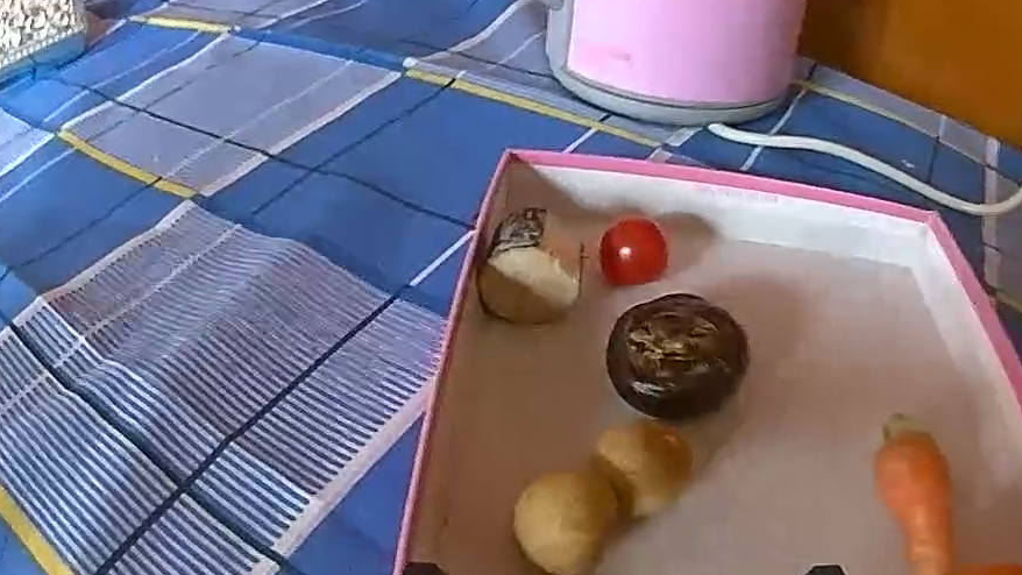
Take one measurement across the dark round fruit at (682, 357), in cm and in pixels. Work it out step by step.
True span ~ 4.3 cm
Endpoints: (605, 357), (749, 357)
Apparent span = 749 - 605 = 144 px
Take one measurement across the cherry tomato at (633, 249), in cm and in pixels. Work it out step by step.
True span ~ 2.6 cm
Endpoints: (633, 215), (633, 286)
Apparent span = 286 - 215 = 71 px
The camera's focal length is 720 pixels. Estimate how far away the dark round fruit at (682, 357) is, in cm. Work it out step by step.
Depth = focal length * true span / apparent span = 720 * 4.3 / 144 = 21.5 cm
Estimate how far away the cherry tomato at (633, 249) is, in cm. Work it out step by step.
Depth = focal length * true span / apparent span = 720 * 2.6 / 71 = 26.4 cm
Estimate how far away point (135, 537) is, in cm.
16.3
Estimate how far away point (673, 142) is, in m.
0.345
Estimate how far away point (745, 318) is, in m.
0.255
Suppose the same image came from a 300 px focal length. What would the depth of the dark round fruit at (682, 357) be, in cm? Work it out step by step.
Depth = focal length * true span / apparent span = 300 * 4.3 / 144 = 9.0 cm
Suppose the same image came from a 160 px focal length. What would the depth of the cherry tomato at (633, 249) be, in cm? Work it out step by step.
Depth = focal length * true span / apparent span = 160 * 2.6 / 71 = 5.9 cm
